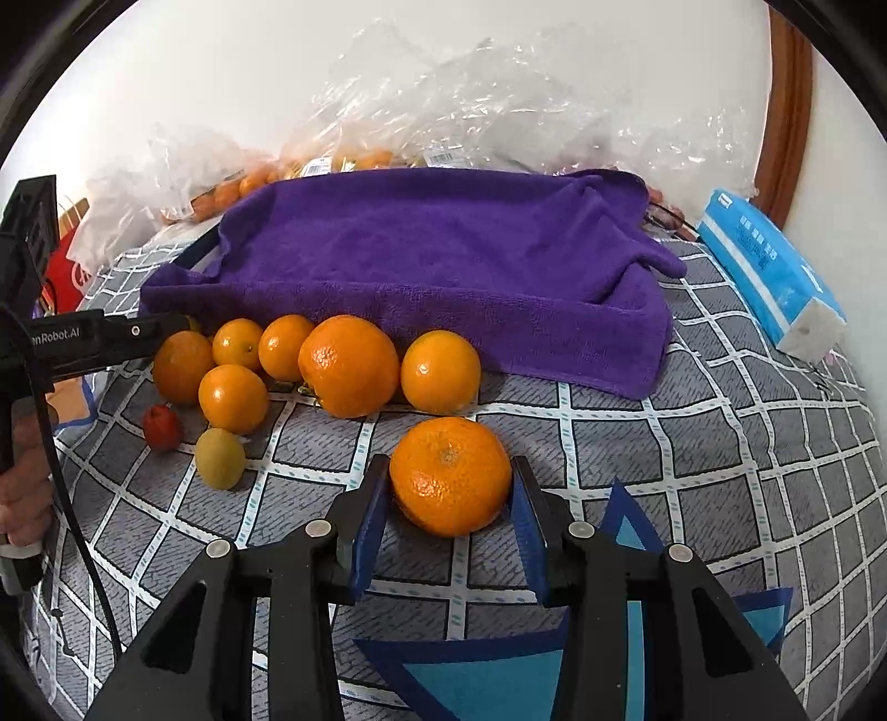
If the image is cropped to the columns between its left edge and the large orange at (450,469)'s center, is the small red fruit at (161,426)'s center inside the crop?
1. no 2. yes
2.

If the camera were pointing due north, would the large orange at (450,469) be west or east of the small red fruit at (161,426)?
1. east 2. west
1.

